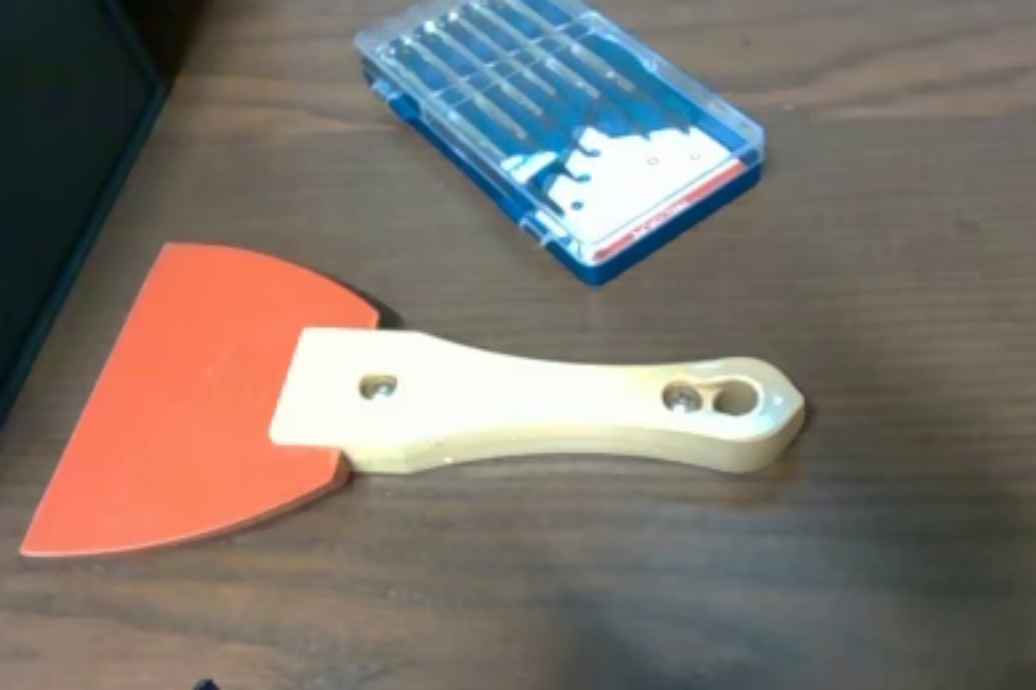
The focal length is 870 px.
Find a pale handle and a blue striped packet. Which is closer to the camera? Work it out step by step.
Pale handle: at (403, 422), depth ~ 21.1 cm
Blue striped packet: at (563, 126), depth ~ 27.2 cm
Comparison: 21.1 < 27.2
Answer: pale handle
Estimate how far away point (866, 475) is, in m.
0.214
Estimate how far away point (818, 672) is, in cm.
19.1
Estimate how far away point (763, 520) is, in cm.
21.0
